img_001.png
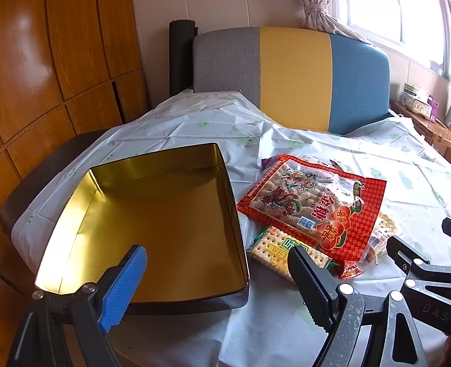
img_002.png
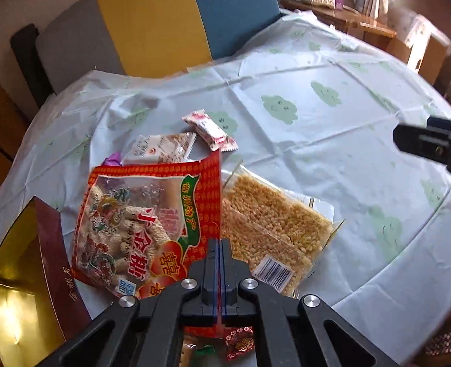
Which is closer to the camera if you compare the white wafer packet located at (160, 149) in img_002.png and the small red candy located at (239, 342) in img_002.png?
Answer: The small red candy.
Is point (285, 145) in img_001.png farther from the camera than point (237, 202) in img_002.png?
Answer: Yes.
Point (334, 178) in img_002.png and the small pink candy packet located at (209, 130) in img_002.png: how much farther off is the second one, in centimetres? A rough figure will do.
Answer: 3 cm.
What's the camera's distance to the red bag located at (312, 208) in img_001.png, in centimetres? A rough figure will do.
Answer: 25 cm.
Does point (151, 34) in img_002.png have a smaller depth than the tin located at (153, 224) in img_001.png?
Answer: No.
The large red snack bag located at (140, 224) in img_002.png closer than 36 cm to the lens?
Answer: Yes.
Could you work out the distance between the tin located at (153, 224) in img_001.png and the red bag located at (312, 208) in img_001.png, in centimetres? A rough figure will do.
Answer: 23 cm.
